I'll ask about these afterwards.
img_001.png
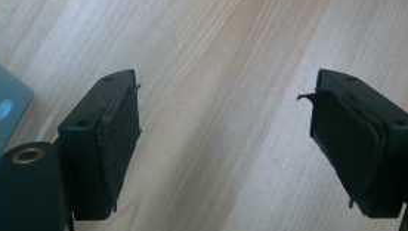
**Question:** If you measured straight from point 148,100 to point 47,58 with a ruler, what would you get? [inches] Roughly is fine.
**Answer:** 2 inches

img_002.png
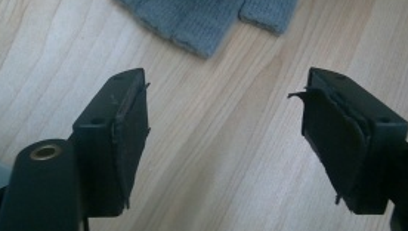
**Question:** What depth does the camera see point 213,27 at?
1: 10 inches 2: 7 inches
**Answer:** 2

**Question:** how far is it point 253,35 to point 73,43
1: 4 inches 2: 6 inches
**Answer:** 1

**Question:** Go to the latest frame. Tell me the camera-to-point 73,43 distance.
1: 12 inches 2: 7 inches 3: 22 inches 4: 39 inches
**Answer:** 2

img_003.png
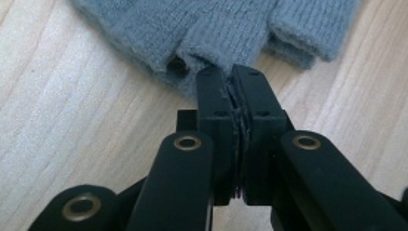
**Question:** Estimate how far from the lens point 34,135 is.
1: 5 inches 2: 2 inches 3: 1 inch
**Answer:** 1

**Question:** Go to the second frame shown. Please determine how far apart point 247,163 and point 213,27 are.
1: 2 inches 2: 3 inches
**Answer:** 2

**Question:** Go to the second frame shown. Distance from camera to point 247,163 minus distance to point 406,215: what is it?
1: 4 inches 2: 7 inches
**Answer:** 1

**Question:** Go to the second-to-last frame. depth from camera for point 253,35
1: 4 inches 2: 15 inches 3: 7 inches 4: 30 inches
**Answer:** 3

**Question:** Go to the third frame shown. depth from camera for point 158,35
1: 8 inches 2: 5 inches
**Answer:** 2

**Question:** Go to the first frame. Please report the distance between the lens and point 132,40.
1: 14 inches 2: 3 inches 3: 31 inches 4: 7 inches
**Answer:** 4

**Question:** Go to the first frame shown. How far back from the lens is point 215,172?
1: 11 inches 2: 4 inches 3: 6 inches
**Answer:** 3

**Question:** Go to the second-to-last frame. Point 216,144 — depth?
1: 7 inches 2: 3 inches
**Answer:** 1

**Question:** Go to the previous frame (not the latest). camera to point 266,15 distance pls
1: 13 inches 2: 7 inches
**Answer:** 2

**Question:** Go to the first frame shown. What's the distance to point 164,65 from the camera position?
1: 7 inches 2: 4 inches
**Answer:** 1

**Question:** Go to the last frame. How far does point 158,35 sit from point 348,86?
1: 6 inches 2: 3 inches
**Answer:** 2

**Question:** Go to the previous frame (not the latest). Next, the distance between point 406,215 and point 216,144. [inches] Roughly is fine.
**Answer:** 4 inches

